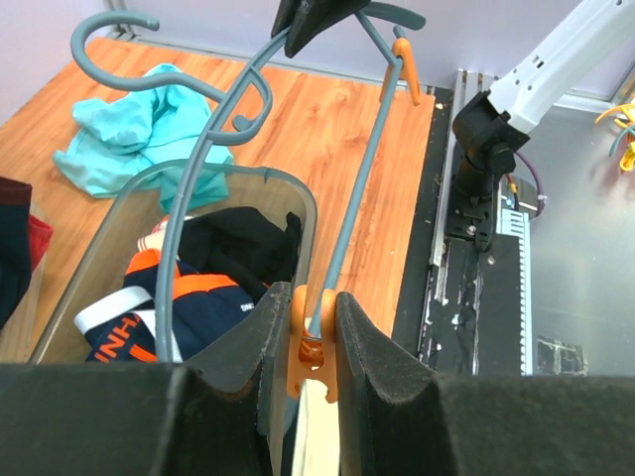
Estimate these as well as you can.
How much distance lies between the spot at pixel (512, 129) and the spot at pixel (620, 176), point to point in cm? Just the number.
29.7
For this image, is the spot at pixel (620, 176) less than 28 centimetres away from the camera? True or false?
False
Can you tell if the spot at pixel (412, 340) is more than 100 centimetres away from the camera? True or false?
False
